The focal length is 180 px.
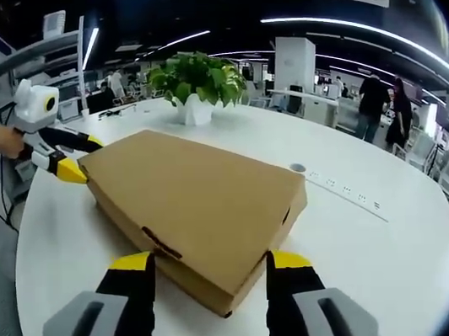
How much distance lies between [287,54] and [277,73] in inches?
27.92

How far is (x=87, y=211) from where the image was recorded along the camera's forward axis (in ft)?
0.781

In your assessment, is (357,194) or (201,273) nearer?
(201,273)

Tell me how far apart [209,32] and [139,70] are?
10.124ft

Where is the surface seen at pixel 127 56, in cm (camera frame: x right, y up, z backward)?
(-348.6, 431.1, -497.5)

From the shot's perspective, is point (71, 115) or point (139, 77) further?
point (139, 77)

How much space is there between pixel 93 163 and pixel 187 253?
7.91 inches

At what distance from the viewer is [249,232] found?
4.55 inches

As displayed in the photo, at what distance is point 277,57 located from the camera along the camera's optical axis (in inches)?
176.21

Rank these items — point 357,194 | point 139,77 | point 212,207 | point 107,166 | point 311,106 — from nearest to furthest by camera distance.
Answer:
point 212,207, point 107,166, point 357,194, point 311,106, point 139,77

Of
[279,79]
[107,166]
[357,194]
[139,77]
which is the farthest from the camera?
[139,77]

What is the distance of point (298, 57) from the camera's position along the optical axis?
411.5 cm

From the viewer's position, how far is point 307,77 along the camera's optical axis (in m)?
4.307

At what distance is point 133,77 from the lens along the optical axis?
17.455 feet

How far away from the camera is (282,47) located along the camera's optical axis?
4258 millimetres

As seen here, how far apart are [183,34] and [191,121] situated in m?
5.685

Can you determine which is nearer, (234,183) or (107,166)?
(234,183)

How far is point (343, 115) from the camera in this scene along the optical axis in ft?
7.665

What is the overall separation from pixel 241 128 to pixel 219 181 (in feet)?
1.693

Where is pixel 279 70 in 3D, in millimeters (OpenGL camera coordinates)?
(1709, 2938, -4593)

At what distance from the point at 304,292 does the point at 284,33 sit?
19.418 ft

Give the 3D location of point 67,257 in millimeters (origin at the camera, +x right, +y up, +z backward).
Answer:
(-218, -125, -152)

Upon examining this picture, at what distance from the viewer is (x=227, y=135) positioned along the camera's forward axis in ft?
1.901
